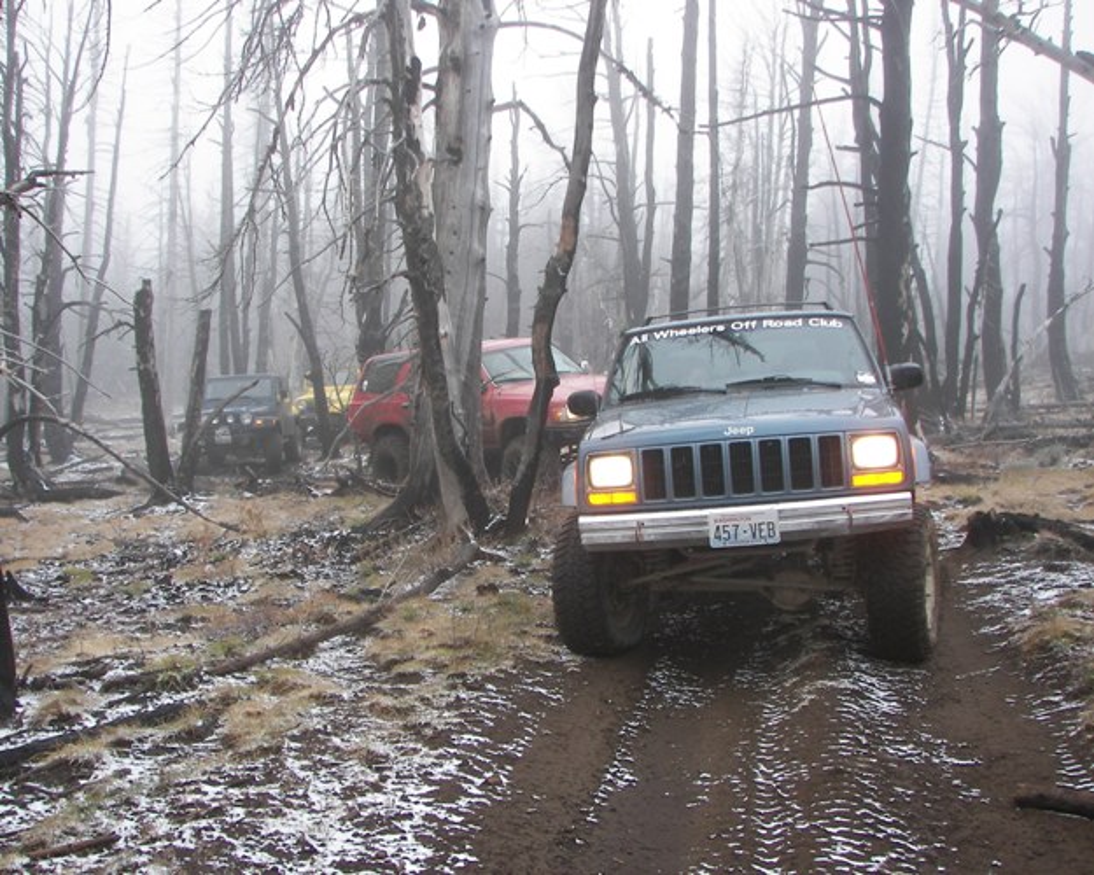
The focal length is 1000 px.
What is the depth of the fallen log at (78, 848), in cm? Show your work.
Endpoints: (29, 859), (119, 838)
Physical size ≈ 31.8 cm
Size in the image = √((119 - 29)² + (859 - 838)²) = 92 px
Distance from the camera = focal length · physical size / size in the image = 1000 · 31.8 / 92 = 345.7 cm
